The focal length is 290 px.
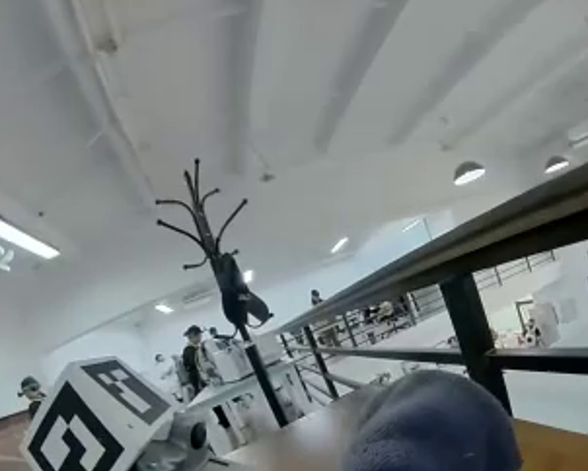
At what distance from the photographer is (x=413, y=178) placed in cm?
592.4

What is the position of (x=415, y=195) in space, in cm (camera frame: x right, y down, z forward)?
(244.0, -92.0, 593.8)

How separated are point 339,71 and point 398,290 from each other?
4332 millimetres

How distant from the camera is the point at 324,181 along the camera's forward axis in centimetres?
565.0

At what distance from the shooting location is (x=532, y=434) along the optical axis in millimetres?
231

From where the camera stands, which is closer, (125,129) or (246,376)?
(246,376)

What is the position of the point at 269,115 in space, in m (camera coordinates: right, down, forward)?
(-0.379, -1.765, 4.552)

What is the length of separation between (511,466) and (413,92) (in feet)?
18.338

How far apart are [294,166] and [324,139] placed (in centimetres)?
69.3

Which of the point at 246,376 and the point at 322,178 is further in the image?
the point at 322,178

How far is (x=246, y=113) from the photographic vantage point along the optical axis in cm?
435.9

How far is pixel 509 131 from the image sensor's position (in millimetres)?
5445

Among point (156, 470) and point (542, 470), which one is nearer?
point (156, 470)

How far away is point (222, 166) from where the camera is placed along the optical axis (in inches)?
202.06

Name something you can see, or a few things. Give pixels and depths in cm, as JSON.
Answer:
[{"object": "blue cloth", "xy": [407, 442], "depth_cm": 7.7}]

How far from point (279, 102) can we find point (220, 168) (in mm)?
1456

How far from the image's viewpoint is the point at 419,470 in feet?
0.228

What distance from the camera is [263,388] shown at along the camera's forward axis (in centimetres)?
113.4
